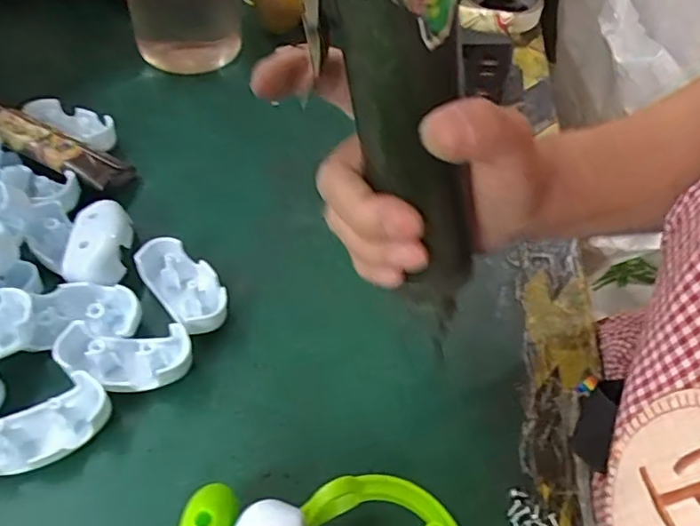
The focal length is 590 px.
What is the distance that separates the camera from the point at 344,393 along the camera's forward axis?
0.327 meters

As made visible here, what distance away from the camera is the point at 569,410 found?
32.7 cm

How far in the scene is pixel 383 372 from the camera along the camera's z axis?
335 millimetres

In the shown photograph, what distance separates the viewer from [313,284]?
1.234 ft

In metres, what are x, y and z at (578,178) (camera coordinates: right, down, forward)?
(0.108, -0.040, 0.278)

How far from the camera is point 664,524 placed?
0.197 metres

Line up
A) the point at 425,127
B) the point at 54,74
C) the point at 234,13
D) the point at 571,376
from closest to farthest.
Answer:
1. the point at 425,127
2. the point at 571,376
3. the point at 54,74
4. the point at 234,13

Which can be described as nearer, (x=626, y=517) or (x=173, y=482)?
(x=626, y=517)

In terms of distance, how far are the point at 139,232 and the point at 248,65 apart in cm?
20.7

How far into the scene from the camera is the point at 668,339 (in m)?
0.208

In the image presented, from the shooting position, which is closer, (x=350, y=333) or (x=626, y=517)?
(x=626, y=517)

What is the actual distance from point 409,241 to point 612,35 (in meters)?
0.515

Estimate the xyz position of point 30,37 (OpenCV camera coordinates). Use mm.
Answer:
(-272, -192, 502)

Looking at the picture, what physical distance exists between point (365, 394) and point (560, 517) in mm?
114

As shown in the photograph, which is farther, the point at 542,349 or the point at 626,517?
the point at 542,349

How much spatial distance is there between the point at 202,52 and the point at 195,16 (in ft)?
0.185

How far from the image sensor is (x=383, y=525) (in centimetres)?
28.0

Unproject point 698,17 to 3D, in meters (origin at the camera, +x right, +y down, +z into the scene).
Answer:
(0.359, -0.253, 0.608)

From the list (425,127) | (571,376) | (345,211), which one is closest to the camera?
(425,127)

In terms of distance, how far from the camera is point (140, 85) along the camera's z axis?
0.469m

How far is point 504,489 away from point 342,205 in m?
0.172

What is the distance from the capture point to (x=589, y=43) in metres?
0.696

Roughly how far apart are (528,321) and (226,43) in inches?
13.82
